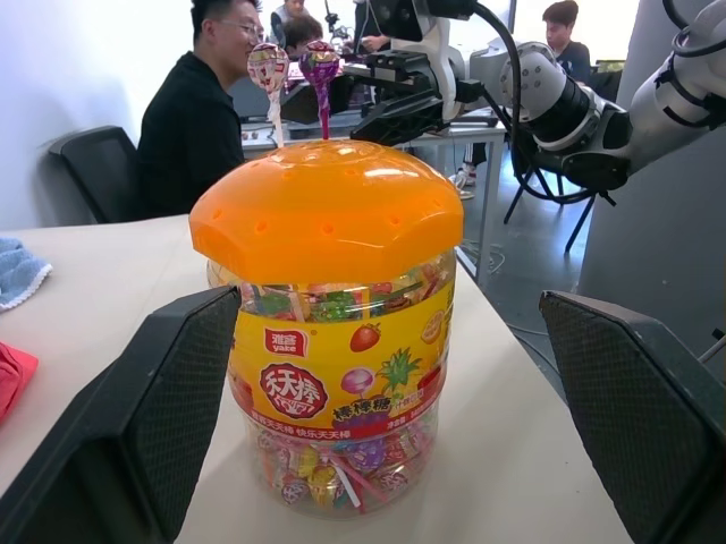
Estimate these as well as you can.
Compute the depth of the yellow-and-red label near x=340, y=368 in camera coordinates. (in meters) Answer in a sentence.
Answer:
Its depth is about 0.199 meters.
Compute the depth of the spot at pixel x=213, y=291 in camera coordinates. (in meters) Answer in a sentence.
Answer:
Its depth is about 0.094 meters.
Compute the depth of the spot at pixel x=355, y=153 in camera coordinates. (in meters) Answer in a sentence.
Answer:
Its depth is about 0.219 meters.
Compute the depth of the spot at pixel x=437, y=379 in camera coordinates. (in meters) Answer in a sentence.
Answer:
Its depth is about 0.236 meters.
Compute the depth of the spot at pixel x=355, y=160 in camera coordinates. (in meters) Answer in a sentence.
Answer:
Its depth is about 0.210 meters.
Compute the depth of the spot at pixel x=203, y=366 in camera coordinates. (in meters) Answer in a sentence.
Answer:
Its depth is about 0.078 meters.
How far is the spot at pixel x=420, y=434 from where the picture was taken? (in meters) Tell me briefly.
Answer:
Somewhere near 0.254 meters.
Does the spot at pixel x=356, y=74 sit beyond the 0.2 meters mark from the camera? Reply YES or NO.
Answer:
YES
